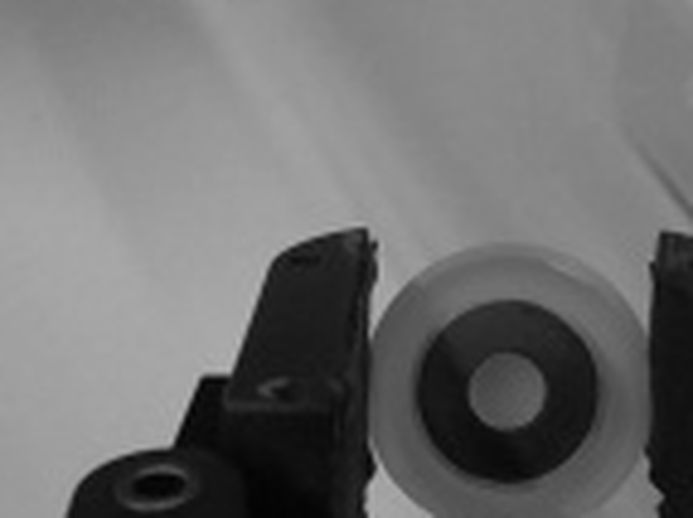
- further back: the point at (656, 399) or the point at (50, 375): the point at (50, 375)
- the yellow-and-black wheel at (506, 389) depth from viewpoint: 3.4 inches
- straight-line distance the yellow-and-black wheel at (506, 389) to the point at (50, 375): 6.3 inches
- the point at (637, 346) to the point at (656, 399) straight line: 0.2 inches
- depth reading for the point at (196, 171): 9.7 inches
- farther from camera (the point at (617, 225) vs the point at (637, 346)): the point at (617, 225)
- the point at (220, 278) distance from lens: 9.2 inches
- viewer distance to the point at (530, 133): 9.6 inches
